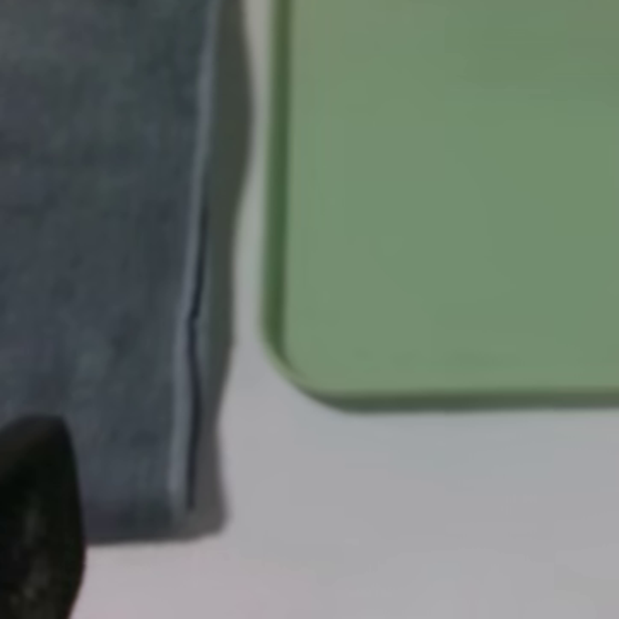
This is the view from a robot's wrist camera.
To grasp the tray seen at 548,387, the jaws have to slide right.
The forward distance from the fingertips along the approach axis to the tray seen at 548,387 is 0.27m.
